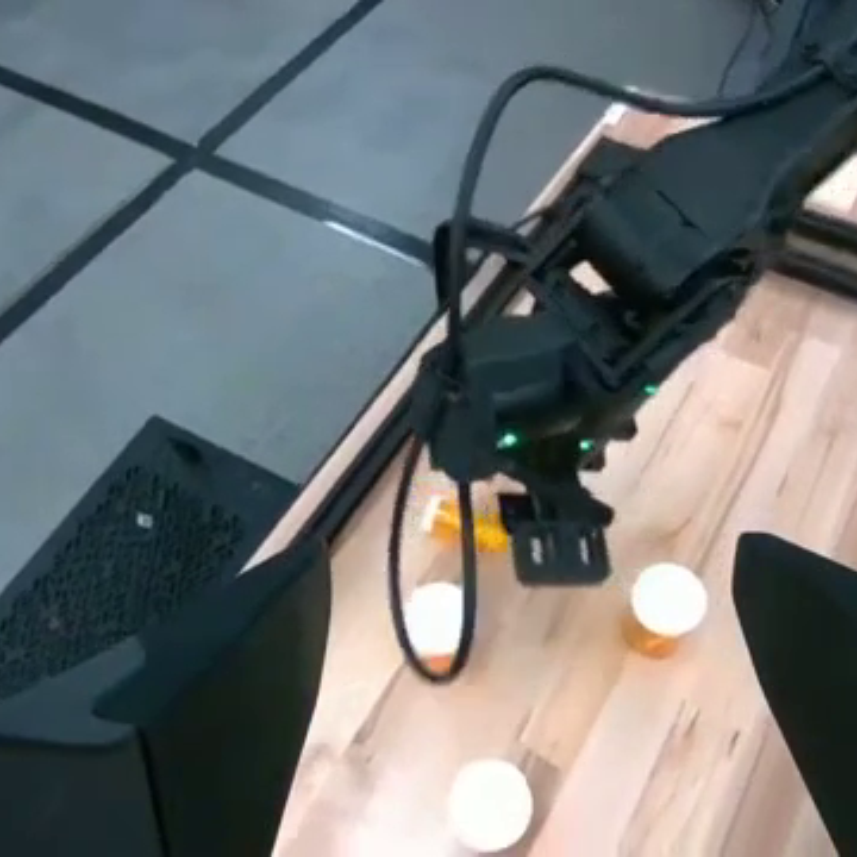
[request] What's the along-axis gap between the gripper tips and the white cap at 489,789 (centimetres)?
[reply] 23.3
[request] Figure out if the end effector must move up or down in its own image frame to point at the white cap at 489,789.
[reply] down
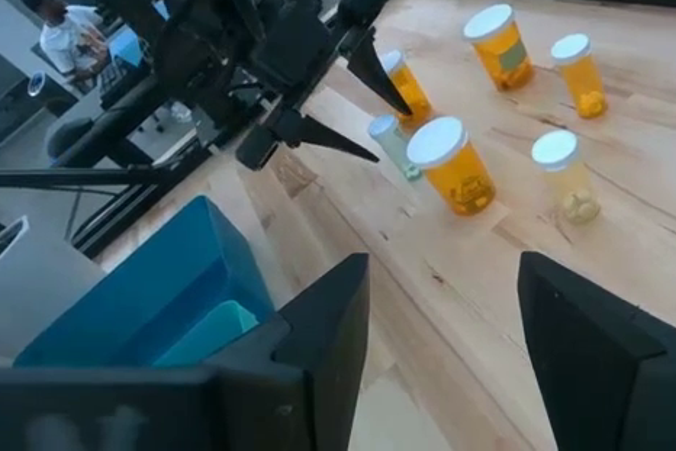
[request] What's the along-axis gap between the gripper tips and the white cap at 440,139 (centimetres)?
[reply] 23.1
